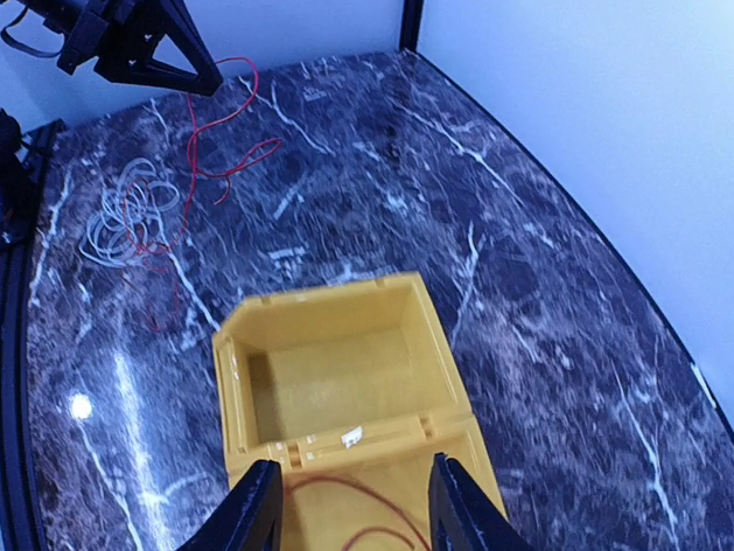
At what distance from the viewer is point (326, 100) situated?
0.591 meters

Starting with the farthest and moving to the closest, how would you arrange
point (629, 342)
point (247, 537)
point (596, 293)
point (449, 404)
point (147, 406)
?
1. point (596, 293)
2. point (629, 342)
3. point (147, 406)
4. point (449, 404)
5. point (247, 537)

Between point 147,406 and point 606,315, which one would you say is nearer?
point 147,406

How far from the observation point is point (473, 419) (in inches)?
10.00

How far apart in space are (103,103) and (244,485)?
0.769 m

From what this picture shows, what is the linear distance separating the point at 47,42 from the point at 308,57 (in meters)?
0.500

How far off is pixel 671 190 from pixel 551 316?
0.225 metres

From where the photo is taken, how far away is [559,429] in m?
0.329

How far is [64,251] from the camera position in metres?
0.395

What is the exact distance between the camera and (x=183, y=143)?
0.516 meters

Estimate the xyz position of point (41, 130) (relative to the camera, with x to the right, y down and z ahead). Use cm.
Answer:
(-60.3, -27.2, 53.7)

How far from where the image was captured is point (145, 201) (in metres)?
0.447

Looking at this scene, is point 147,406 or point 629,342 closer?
point 147,406

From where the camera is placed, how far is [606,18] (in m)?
0.367

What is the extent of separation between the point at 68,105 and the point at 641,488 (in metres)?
1.005

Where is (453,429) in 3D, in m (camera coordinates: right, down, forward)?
(0.058, 0.102, 0.250)

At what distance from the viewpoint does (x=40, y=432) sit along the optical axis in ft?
0.904

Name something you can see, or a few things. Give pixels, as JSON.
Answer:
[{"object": "white cable", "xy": [126, 210]}]
